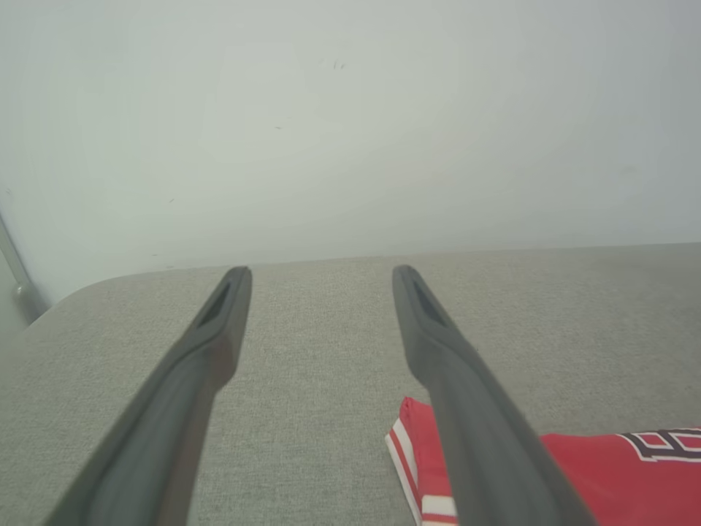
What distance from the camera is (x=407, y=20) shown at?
541mm

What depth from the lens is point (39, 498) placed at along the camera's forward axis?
0.710 ft

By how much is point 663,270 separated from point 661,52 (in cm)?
42.1

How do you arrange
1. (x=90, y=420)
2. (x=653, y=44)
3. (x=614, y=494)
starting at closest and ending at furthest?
(x=614, y=494), (x=90, y=420), (x=653, y=44)

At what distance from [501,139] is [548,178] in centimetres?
13.0

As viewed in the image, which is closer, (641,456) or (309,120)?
(641,456)

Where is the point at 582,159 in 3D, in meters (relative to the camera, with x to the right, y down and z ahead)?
(0.434, -0.194, 0.670)

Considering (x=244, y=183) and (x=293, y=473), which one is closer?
(x=293, y=473)

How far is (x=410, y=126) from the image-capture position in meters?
0.617

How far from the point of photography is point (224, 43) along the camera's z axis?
1.754ft

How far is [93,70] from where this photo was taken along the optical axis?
53.4 centimetres

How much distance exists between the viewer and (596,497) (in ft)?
0.683

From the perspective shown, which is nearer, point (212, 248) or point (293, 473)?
point (293, 473)

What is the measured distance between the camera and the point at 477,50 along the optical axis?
568mm

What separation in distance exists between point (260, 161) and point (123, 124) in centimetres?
23.7

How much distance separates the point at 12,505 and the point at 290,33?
0.623 metres

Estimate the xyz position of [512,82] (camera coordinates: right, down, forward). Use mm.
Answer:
(272, -305, 595)

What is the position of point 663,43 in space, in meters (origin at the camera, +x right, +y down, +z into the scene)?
(0.533, -0.373, 0.584)

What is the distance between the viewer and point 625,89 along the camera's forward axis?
2.019 feet

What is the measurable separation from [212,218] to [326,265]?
0.308 metres

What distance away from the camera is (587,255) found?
48.9cm

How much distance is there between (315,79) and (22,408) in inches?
21.93

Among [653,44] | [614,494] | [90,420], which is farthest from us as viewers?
[653,44]
